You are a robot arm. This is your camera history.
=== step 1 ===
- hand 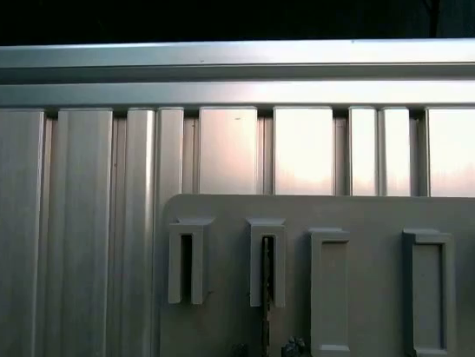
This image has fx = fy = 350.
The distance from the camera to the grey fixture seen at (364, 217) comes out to 17.1 cm.
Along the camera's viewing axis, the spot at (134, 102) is 17.9 cm out.
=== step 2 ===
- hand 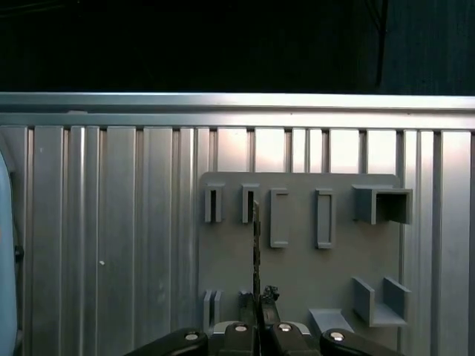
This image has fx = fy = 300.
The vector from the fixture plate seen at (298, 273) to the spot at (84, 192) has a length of 24.1 cm.
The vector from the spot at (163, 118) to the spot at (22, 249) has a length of 20.4 cm.
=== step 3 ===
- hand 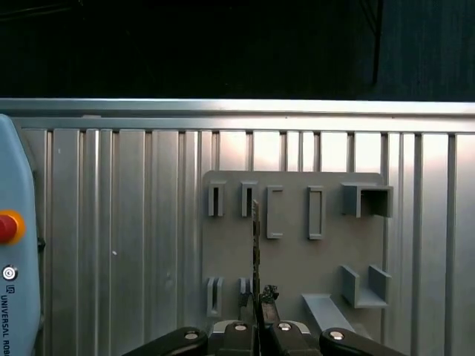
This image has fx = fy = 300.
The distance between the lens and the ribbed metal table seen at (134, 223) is 34.5 cm.
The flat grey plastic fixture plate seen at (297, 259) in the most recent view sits 33.7 cm from the camera.
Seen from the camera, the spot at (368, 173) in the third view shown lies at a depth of 33.7 cm.
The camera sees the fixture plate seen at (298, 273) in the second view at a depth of 30.3 cm.
